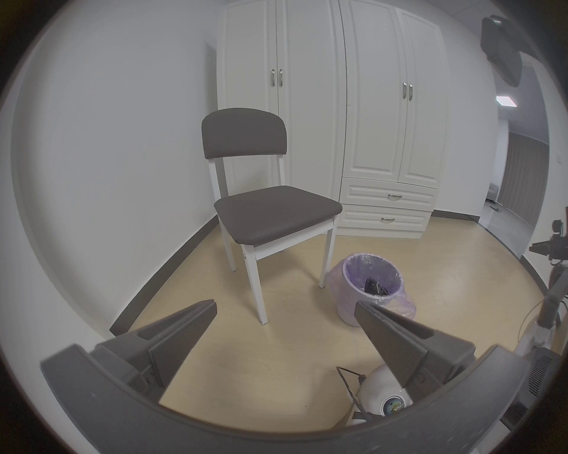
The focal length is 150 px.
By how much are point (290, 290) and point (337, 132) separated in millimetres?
922

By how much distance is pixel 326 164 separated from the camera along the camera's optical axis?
35.33 inches

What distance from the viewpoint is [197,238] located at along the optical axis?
104.5 cm

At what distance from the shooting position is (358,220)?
105.7 centimetres

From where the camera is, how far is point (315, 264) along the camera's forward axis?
880 millimetres

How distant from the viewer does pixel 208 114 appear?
3.236ft

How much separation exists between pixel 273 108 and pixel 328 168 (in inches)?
19.46

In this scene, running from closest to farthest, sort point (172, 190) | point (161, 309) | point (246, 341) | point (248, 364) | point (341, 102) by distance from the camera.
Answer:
point (248, 364), point (246, 341), point (161, 309), point (341, 102), point (172, 190)

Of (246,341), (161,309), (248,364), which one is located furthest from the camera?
(161,309)

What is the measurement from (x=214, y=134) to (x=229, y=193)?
23.71 inches

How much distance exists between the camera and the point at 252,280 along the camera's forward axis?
0.43 metres

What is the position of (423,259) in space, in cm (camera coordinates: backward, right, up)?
(-82.8, 98.2, -22.7)

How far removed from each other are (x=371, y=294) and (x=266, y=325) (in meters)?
0.42

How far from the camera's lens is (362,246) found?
40.04 inches

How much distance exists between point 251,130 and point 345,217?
832 mm

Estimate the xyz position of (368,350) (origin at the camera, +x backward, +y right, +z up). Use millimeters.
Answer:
(-434, 320, -466)

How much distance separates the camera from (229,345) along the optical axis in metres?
0.48

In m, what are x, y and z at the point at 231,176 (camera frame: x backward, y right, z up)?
(-1.016, -0.371, 0.357)

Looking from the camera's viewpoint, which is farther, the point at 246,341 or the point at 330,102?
the point at 330,102

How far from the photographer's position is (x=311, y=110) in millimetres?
748

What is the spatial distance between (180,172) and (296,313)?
104.7 centimetres

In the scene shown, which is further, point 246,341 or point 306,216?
point 246,341

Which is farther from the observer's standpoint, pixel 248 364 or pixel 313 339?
pixel 313 339
